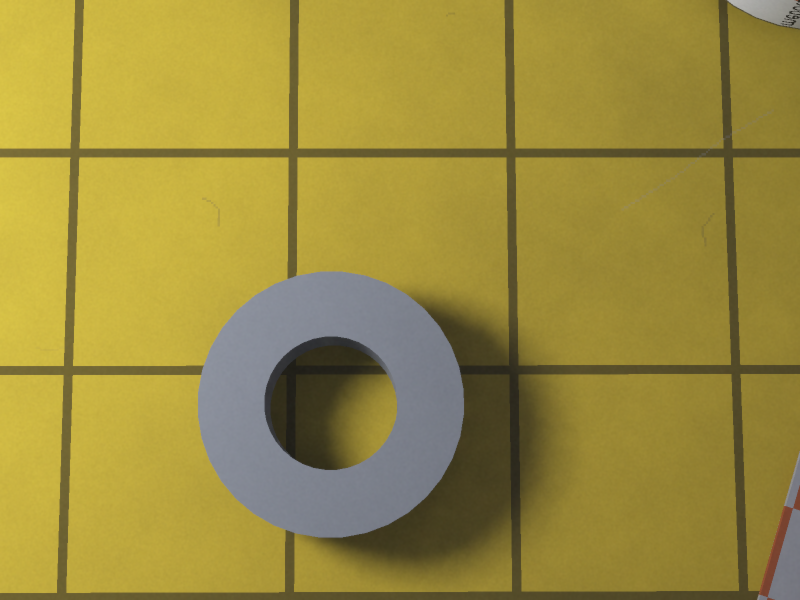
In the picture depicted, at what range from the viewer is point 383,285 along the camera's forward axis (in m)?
0.355

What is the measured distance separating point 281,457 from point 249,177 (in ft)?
0.248

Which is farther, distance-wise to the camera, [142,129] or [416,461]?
[142,129]

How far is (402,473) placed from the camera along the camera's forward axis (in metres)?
0.349

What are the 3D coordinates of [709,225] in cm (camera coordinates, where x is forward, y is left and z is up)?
(37.8, -8.0, 1.9)

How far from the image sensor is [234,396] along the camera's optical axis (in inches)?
13.83

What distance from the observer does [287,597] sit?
363 millimetres

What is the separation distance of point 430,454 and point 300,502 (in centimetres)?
3.3

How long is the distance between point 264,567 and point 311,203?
0.093 metres

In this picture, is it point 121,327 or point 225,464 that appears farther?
point 121,327

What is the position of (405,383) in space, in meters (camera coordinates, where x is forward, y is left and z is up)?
(0.352, -0.001, -0.020)

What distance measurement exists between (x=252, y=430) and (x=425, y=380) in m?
0.043

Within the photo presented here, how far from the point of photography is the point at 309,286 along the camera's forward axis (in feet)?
1.165

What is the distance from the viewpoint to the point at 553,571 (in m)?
0.365

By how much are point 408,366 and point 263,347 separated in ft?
0.115

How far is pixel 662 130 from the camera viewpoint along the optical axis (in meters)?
0.381

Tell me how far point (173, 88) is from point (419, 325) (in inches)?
3.64

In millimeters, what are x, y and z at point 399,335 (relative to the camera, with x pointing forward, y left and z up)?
(354, 0, -9)

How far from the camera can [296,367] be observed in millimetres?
371

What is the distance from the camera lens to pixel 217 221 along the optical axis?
37.7cm
